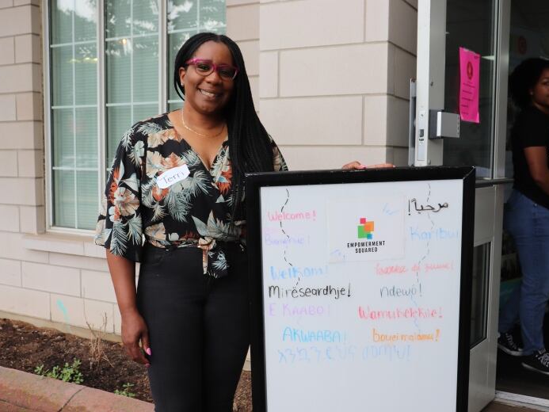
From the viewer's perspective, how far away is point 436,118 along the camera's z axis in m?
2.59

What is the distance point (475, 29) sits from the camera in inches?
119

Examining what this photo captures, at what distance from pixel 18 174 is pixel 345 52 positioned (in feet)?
10.2

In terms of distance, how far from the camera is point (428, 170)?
188 cm

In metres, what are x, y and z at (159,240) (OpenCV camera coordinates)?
(-0.38, 0.11, 1.98)

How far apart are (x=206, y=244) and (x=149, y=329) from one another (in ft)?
1.15

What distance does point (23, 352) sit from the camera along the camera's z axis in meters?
4.32

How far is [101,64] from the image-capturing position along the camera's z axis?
4.55 meters

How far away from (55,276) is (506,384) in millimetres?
3393

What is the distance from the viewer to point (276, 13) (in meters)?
3.19

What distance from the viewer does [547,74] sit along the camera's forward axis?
12.2ft

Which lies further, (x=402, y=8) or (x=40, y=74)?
(x=40, y=74)

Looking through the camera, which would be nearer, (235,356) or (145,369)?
(235,356)

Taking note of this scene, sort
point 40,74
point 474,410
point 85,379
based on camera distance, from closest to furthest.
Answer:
point 474,410, point 85,379, point 40,74

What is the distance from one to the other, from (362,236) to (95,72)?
11.3 feet

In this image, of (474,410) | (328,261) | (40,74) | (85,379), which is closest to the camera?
(328,261)

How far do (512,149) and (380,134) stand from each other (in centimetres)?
146

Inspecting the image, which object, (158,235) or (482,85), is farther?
(482,85)

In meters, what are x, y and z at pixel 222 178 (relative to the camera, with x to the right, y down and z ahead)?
(-0.17, -0.09, 1.99)

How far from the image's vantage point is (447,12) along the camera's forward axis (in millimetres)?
2724

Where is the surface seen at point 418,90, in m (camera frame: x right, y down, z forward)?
(0.62, -0.50, 2.59)

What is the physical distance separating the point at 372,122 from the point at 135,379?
7.30ft

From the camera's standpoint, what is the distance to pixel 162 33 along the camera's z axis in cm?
426
